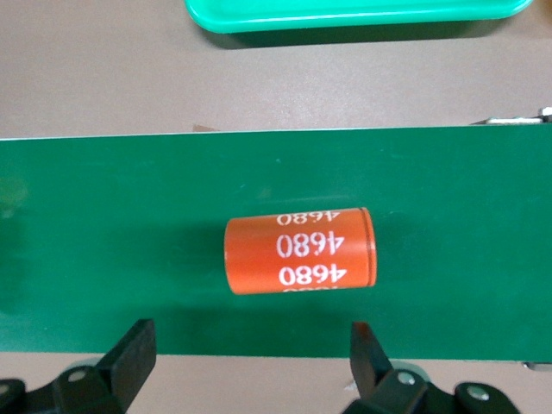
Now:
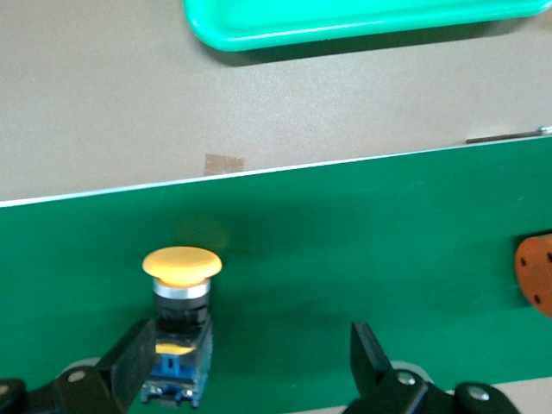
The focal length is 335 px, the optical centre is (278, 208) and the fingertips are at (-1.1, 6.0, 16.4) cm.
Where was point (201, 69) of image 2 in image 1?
[197, 49]
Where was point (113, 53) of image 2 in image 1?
[125, 30]
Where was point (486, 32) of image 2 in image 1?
[463, 32]
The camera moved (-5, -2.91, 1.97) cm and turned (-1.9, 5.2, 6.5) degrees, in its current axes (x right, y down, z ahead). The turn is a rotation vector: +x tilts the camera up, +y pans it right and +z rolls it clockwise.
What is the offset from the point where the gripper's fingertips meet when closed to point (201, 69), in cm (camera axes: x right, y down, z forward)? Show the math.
Match in image 1: (197, 49)
Lens distortion: small
Without the rotation = (197, 49) rotated by (1.9, -5.2, -6.5) degrees = (143, 43)
Shift in x = 143 - 201 = -58 px
Pixels from centre = 143 - 278 = -135 px
Depth = (focal length * move right - pixels from centre * move ahead) / shift = (335 * (-5) - (-135) * 1.97) / (-58) = (-1675 - (-265.95)) / (-58) = -1409.05 / (-58) = 24.3 cm
Right of the camera = (x - centre x) * depth / focal length = (201 - 278) * 24.3 / 335 = -5.6 cm
Down from the camera = (y - centre y) * depth / focal length = (69 - 208) * 24.3 / 335 = -10.1 cm
Offset = (right, down, depth) - fingertips = (-5.6, -10.1, 24.3) - (-1.1, 6.0, 16.4) = (-4.5, -16.1, 7.9) cm
Would the fingertips close on that exact spot? no
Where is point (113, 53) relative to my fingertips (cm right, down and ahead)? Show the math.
Match in image 1: (125, 30)
Lens distortion: small
Without the rotation = (125, 30) rotated by (1.9, -5.2, -6.5) degrees = (62, 28)
Shift in x = 62 - 113 = -51 px
Pixels from centre = 62 - 278 = -216 px
Depth = (focal length * move right - pixels from centre * move ahead) / shift = (335 * (-5) - (-216) * 1.97) / (-51) = (-1675 - (-425.52)) / (-51) = -1249.48 / (-51) = 24.5 cm
Right of the camera: about -12.2 cm
Down from the camera: about -11.5 cm
Offset = (right, down, depth) - fingertips = (-12.2, -11.5, 24.5) - (-1.1, 6.0, 16.4) = (-11.1, -17.5, 8.1) cm
Would the fingertips close on that exact spot? no
